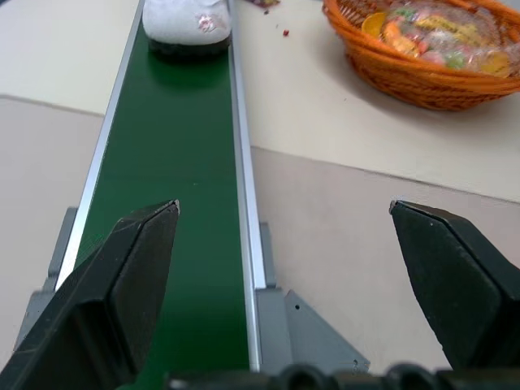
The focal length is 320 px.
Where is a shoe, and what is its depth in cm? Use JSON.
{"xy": [183, 28], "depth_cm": 24.6}
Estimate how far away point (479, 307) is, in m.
0.065
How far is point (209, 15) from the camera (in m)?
0.254
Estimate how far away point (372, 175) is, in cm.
29.8
